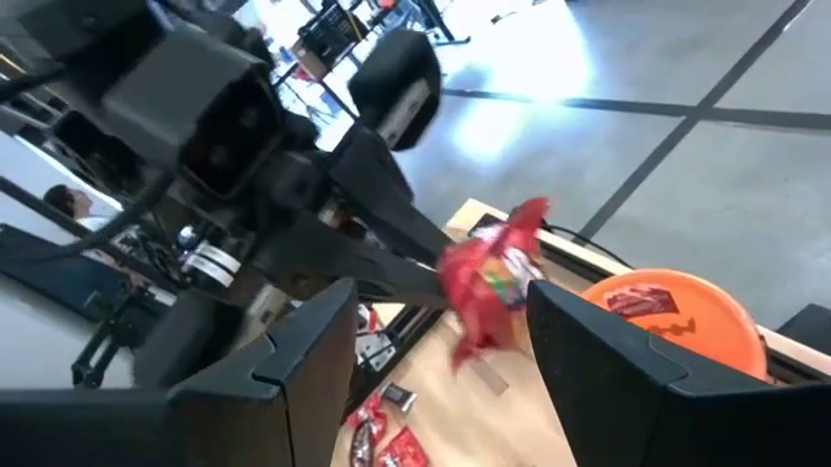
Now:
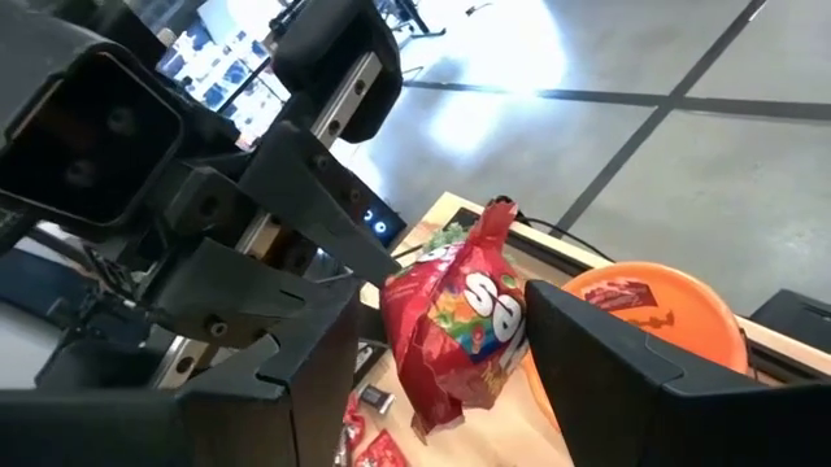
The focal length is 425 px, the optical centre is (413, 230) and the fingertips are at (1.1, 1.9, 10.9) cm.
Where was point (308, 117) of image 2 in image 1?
[373, 128]
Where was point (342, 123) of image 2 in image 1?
[397, 134]
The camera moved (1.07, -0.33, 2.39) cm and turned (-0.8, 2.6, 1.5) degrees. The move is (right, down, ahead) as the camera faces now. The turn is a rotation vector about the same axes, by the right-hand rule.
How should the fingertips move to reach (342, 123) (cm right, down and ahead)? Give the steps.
In image 1: (397, 134)
Lens distortion: small
With the camera's turn undone = (397, 134) rotated by (0.8, -2.6, -1.5) degrees = (375, 128)
Parallax in x = 375 - 342 = 33 px
Pixels from centre = 375 - 413 = -38 px
Depth = (focal length * move right - pixels from centre * move ahead) / parallax = (425 * 1.07 - (-38) * 2.39) / 33 = (454.75 - (-90.82)) / 33 = 545.57 / 33 = 16.5 cm
Right of the camera = (x - centre x) * depth / focal length = (342 - 413) * 16.5 / 425 = -2.8 cm
Down from the camera = (y - centre y) * depth / focal length = (123 - 230) * 16.5 / 425 = -4.2 cm
Offset = (right, down, depth) - fingertips = (-2.8, -4.2, 16.5) - (1.1, 1.9, 10.9) = (-3.9, -6.1, 5.6) cm
Between the fingers? no
